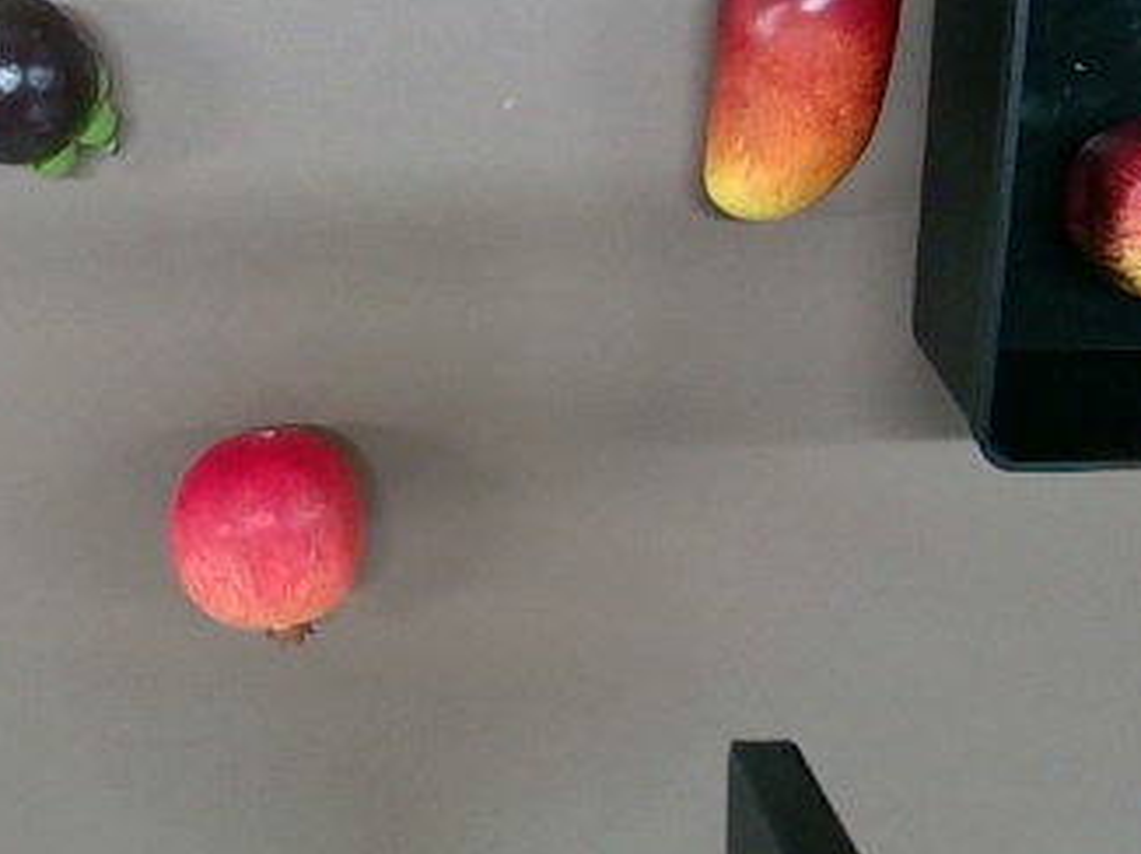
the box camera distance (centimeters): 47
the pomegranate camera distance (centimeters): 51
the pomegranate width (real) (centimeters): 8
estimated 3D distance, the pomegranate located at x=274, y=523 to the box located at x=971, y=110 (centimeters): 29
